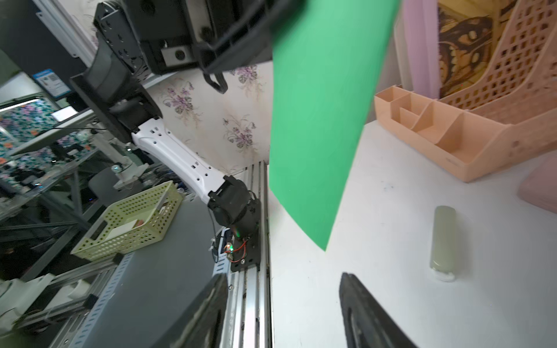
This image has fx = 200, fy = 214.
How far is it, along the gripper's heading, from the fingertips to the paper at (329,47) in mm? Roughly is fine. 13
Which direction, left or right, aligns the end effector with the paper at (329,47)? right
